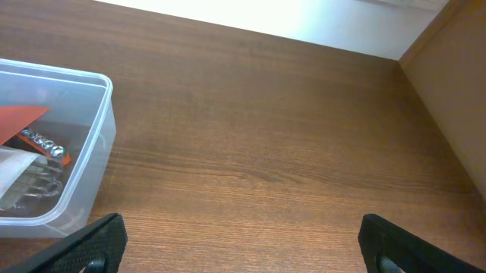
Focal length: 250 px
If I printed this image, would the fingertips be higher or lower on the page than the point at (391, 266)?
In the image, the fingertips appear higher than the point at (391, 266).
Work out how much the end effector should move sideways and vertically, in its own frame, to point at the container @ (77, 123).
Move the gripper 24.5 centimeters left and 6.4 centimeters down.
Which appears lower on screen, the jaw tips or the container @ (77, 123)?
In the photo, the jaw tips appear lower than the container @ (77, 123).
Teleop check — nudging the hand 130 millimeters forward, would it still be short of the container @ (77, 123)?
Yep
